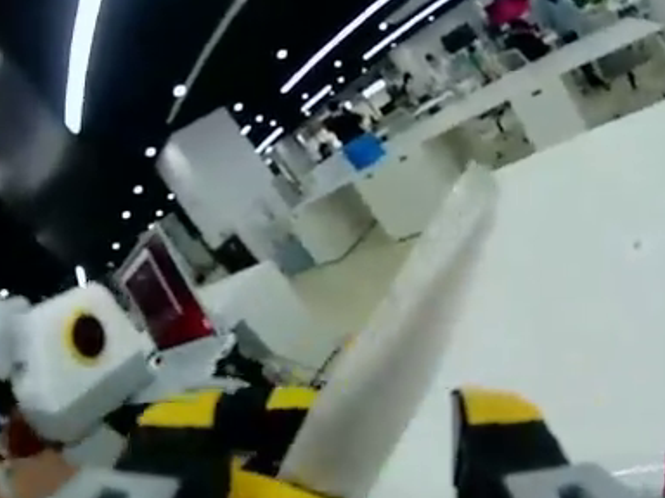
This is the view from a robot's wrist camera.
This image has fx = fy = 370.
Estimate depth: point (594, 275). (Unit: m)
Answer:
0.417 m, roughly.
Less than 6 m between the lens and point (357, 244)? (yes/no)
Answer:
yes
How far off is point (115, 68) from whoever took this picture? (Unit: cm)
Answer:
I'd estimate 251.3 cm.
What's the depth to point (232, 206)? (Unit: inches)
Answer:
The camera is 178.7 in from point (232, 206).
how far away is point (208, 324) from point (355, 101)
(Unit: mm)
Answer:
About 5032 mm apart.
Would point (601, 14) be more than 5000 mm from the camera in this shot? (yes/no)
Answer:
no
